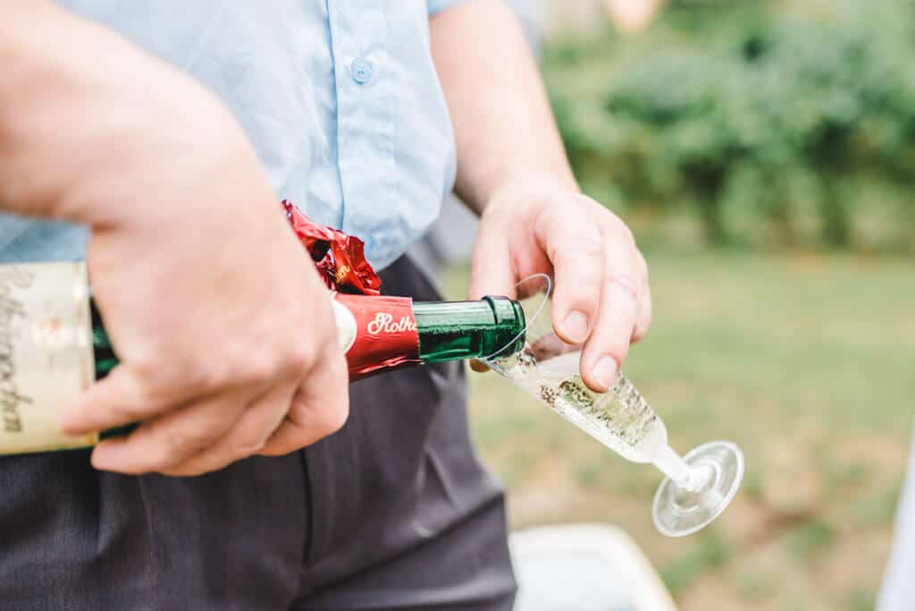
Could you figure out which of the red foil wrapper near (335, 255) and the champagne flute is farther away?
the champagne flute
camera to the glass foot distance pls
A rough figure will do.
0.70 metres
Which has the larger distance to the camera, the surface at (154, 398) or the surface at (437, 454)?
the surface at (437, 454)
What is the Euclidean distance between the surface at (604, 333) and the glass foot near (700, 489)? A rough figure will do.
0.14 metres
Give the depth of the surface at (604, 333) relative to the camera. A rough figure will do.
0.60 metres
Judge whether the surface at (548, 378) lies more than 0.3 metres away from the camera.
yes
